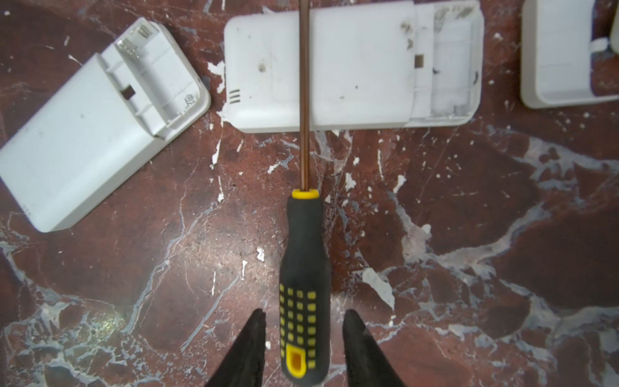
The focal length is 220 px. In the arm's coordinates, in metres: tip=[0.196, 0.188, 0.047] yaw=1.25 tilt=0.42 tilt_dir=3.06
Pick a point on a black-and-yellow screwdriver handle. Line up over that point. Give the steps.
Black-and-yellow screwdriver handle: pixel (306, 265)
Going straight down, the gripper lands at: (299, 319)
Offset right in the image ~ 0.003 m
Offset up in the image ~ 0.021 m
Image right, in the arm's axes = (cos(yaw), sin(yaw)) = (cos(1.25), sin(1.25)) = (0.315, 0.949)
Image up, in the arm's axes = (-sin(yaw), cos(yaw)) = (-0.949, 0.315)
Move = offset right * image right + offset up * image up = 0.003 * (0.315, 0.949) + 0.021 * (-0.949, 0.315) = (-0.019, 0.009) m
New position = tip + move = (0.196, 0.188) + (-0.019, 0.009) = (0.177, 0.197) m
Distance to move = sqrt((-0.019)**2 + 0.009**2) = 0.021 m
Lined up before the move (within 0.02 m)? 0.021 >= 0.02, so no
